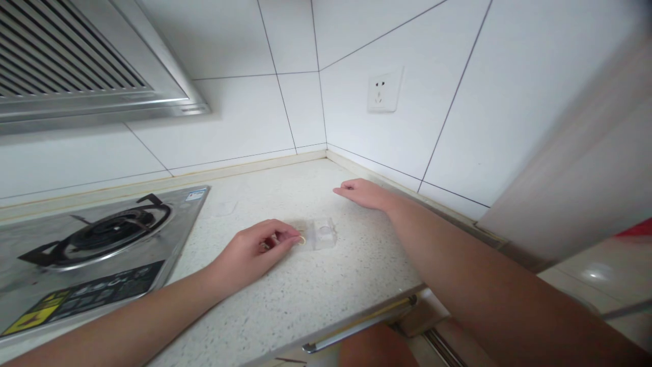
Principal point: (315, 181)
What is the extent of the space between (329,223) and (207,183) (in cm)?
49.3

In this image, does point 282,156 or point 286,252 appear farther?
point 282,156

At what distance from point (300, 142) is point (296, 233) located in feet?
1.63

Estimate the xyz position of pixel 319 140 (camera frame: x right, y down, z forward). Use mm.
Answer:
(17, -218, 645)

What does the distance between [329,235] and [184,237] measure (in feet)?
0.98

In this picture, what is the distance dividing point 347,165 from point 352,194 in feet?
0.78

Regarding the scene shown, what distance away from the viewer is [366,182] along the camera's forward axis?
1.060 ft

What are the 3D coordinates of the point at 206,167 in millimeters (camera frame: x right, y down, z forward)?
(-402, -66, 586)

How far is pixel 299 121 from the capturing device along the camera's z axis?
579 millimetres

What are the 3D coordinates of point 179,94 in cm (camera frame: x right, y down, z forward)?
(-34.5, -29.0, 40.2)

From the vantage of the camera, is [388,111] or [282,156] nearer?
[388,111]

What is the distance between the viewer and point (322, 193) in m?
0.42

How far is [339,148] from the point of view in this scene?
1.928 feet

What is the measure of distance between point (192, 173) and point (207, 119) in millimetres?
255

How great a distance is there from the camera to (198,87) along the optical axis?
421 millimetres

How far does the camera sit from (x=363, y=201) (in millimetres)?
312

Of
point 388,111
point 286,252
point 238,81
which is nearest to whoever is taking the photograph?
point 286,252

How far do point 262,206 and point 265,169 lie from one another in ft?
0.97

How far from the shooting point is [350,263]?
0.24 m

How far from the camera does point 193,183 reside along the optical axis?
0.57m

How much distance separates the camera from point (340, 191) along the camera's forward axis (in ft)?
1.14

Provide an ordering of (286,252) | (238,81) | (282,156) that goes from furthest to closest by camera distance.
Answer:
(282,156), (238,81), (286,252)
